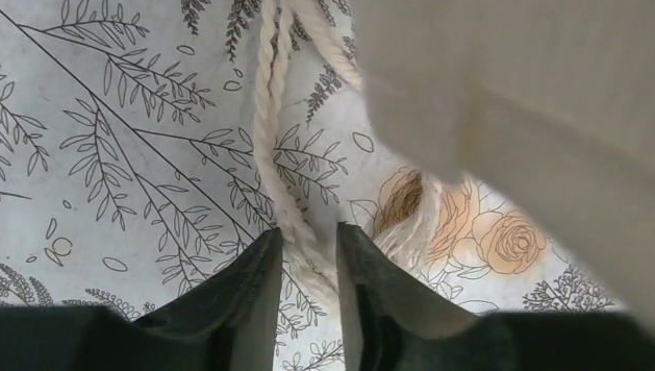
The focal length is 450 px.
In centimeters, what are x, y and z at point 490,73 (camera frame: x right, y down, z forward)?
(5.1, -3.5, 13.9)

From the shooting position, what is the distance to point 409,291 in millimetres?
87

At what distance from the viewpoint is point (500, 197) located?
0.551ft

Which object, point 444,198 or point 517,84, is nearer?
point 517,84

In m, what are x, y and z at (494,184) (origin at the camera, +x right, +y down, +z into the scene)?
(0.060, 0.000, 0.163)

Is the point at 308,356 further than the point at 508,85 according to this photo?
Yes

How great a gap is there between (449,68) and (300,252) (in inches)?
3.09

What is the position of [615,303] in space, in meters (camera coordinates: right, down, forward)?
(0.124, 0.051, 0.196)

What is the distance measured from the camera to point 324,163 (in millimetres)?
149

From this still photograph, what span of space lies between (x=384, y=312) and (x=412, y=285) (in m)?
0.02

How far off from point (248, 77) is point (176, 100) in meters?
0.02

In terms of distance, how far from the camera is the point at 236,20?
131 millimetres

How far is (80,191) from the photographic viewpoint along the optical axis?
13.3cm

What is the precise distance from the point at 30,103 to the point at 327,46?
8.8 cm

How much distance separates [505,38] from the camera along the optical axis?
0.433 feet

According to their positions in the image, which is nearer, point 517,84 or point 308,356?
point 517,84

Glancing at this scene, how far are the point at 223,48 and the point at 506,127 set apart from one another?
91mm

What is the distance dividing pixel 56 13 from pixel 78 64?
0.01 metres

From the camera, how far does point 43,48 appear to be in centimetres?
12.1

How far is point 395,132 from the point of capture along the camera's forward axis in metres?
0.15

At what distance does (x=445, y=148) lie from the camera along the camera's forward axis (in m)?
0.15
